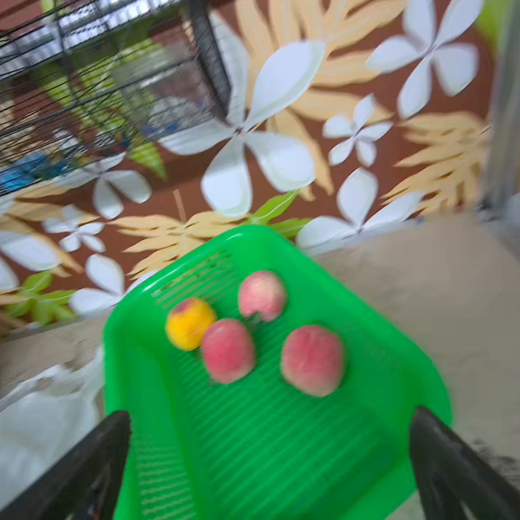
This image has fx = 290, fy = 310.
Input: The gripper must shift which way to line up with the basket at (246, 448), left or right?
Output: left
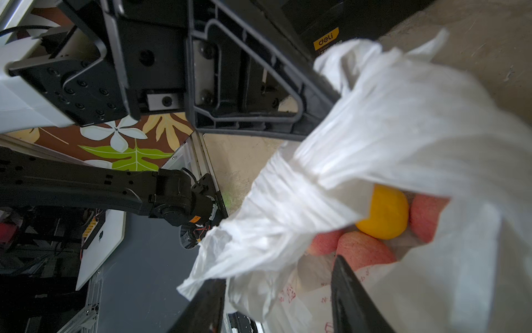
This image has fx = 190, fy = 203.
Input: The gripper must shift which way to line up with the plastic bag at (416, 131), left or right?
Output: right
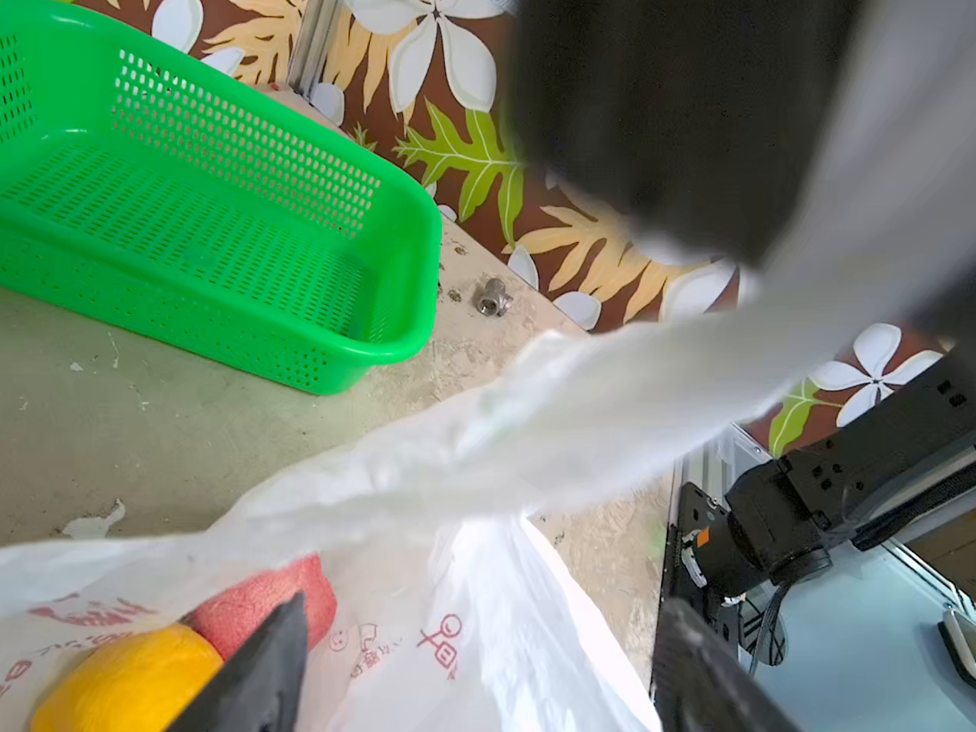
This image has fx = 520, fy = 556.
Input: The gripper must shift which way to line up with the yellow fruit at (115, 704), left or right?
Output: left
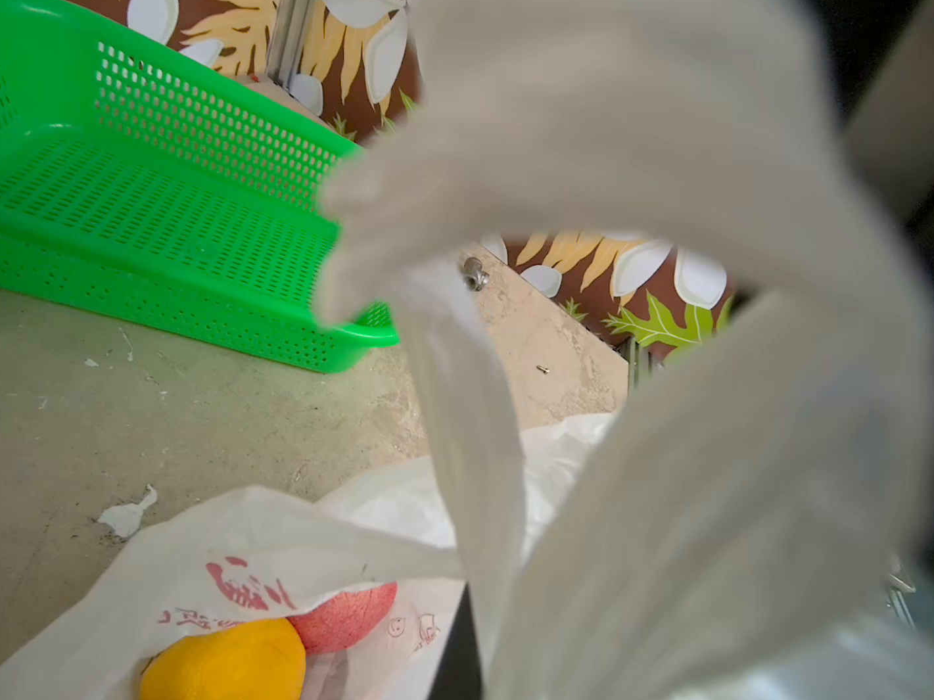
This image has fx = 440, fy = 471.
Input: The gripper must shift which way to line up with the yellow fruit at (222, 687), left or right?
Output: left
